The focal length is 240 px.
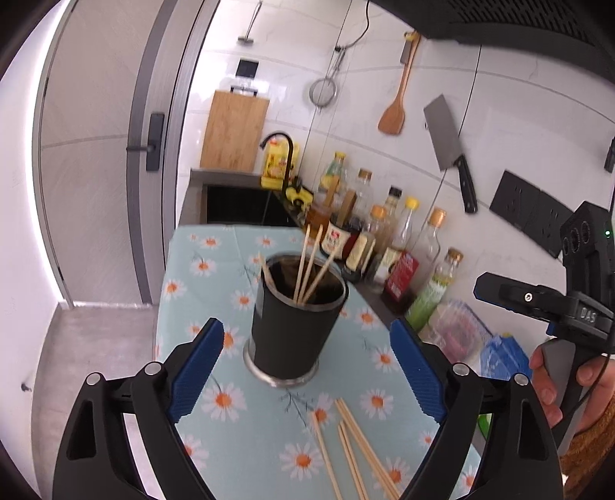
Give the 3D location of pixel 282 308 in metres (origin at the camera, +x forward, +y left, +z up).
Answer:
(0.241, 0.027, -0.053)

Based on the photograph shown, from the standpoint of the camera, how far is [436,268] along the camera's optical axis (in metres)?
0.432

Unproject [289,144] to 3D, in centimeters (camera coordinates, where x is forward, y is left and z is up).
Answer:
(90.6, 8.1, 47.2)

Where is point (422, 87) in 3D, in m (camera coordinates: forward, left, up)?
(0.459, -0.301, 0.453)

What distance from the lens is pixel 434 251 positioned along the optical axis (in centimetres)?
45.2

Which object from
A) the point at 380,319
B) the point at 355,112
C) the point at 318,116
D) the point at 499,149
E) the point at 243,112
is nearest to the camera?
the point at 499,149

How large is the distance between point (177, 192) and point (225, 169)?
0.882 feet

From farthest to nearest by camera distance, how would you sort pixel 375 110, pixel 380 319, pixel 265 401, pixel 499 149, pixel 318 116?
pixel 318 116 → pixel 375 110 → pixel 380 319 → pixel 499 149 → pixel 265 401

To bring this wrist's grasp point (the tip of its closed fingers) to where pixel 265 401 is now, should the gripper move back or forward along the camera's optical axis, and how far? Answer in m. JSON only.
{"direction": "forward", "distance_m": 0.153}

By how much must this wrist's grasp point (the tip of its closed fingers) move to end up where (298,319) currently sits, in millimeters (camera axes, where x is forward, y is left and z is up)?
(112, 11, -29)

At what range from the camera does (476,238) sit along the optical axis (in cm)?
39.2

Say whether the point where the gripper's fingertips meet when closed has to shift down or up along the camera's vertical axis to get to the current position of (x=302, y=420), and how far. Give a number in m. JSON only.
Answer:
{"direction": "down", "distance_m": 0.188}

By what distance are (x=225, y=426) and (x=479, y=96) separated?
74.6cm

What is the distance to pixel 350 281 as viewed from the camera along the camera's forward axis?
58.9 cm

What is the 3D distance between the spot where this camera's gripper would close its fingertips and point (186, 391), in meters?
0.077

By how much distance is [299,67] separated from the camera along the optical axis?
2.738ft

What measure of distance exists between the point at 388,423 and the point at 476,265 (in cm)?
33.8

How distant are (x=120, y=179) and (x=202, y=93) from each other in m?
0.557

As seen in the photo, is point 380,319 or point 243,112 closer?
point 380,319

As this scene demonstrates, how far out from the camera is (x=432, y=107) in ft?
1.426

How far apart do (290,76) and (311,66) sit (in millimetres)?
114

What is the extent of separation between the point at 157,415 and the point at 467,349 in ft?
1.374

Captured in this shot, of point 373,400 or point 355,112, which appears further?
point 355,112

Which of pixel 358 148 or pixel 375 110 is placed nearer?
pixel 375 110

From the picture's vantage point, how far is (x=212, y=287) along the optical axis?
1.461 ft

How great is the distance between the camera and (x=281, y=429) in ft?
0.825

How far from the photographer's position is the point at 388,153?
0.608 metres
